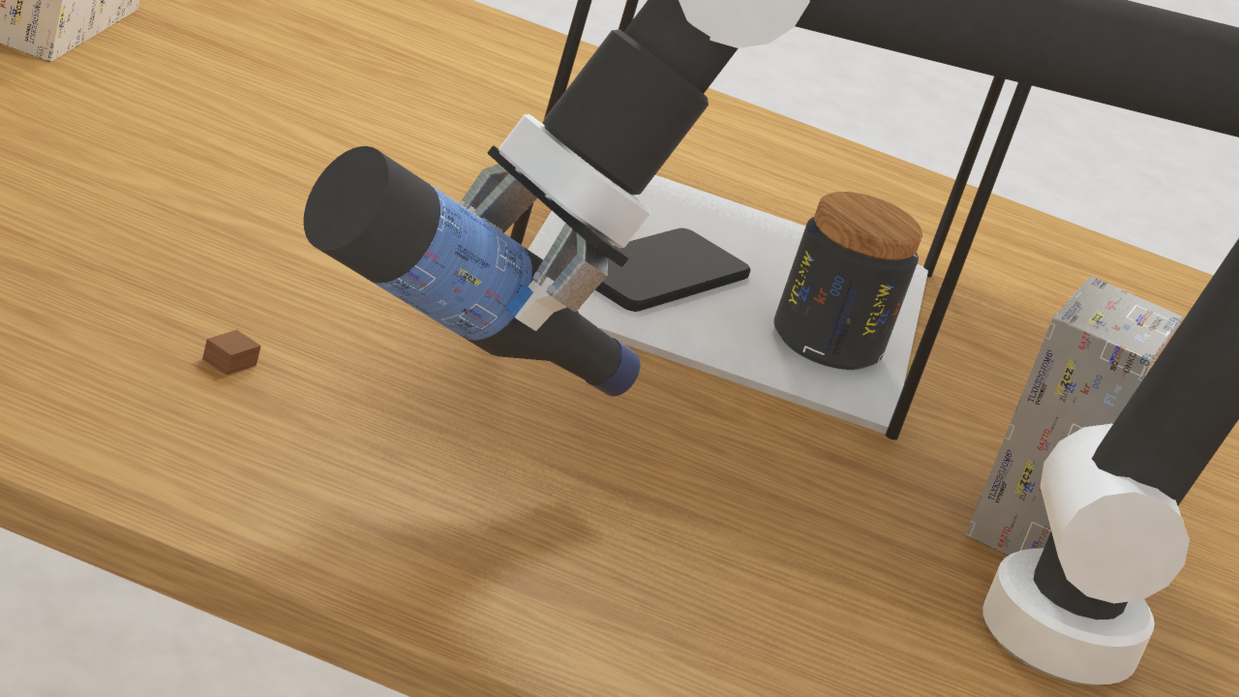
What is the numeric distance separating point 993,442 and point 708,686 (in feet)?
1.38

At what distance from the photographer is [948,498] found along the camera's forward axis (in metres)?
1.57

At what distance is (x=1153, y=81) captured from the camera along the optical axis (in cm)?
129.0

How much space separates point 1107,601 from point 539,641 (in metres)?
0.33

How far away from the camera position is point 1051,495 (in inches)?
55.58

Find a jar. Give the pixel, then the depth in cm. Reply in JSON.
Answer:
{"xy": [848, 281], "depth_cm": 164.2}

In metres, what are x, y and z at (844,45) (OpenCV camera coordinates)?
(0.409, -0.552, 4.503)

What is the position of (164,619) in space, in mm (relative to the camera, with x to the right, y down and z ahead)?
(-442, 262, 2401)

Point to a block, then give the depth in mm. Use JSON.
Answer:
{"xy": [231, 352], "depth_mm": 1451}

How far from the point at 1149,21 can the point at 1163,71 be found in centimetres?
2.8

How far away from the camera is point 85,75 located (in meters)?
1.77

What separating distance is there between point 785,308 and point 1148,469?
372 mm

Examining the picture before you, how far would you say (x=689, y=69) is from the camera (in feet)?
4.33

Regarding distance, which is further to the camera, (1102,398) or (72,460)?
(1102,398)

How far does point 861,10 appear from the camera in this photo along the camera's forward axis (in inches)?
51.46

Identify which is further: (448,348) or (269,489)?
(448,348)

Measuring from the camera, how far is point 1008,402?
1.72 m

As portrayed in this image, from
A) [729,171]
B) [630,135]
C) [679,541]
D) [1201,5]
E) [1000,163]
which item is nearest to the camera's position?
[630,135]

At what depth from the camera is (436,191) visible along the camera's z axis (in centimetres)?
130.0
